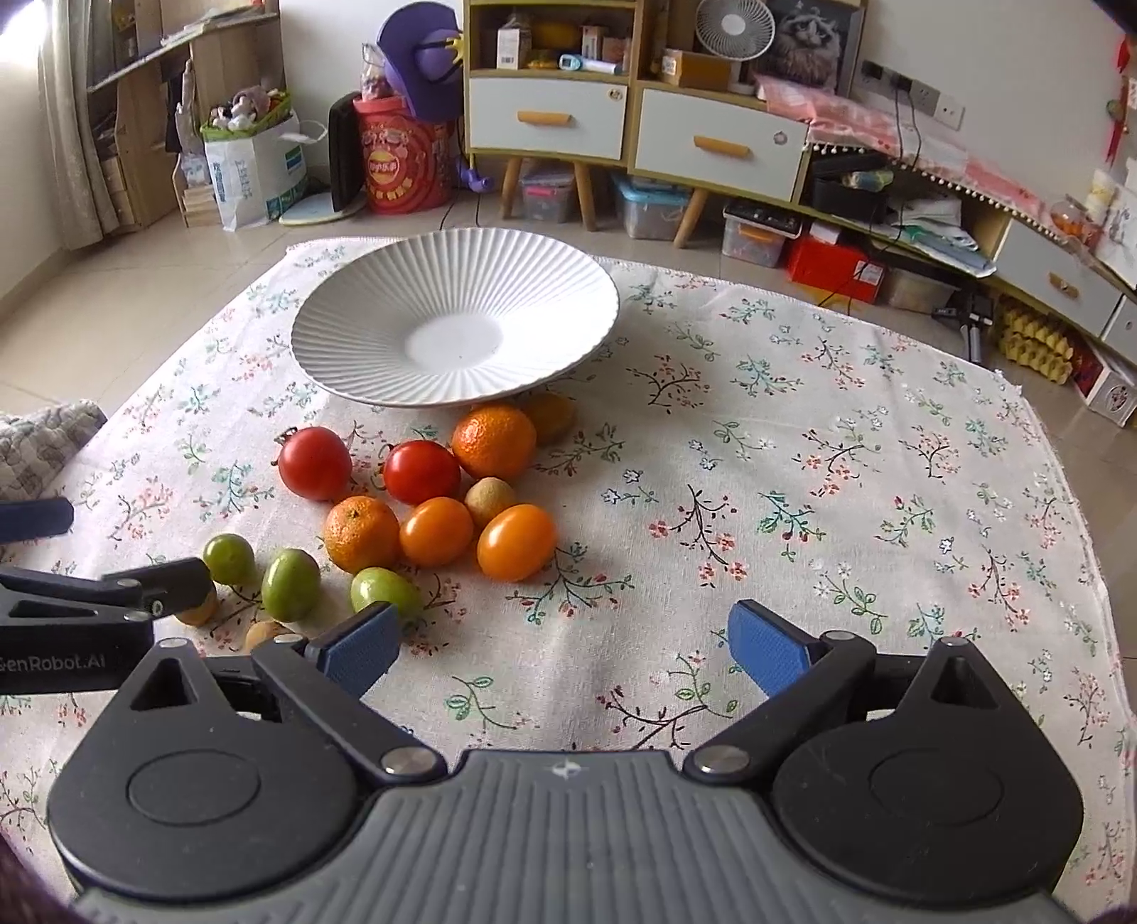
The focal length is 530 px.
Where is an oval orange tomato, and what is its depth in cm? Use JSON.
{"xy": [517, 541], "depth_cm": 22.3}
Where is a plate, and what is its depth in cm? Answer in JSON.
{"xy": [455, 314], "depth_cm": 35.8}
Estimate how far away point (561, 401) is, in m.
0.286
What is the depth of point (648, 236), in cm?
117.6
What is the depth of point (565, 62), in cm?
89.2
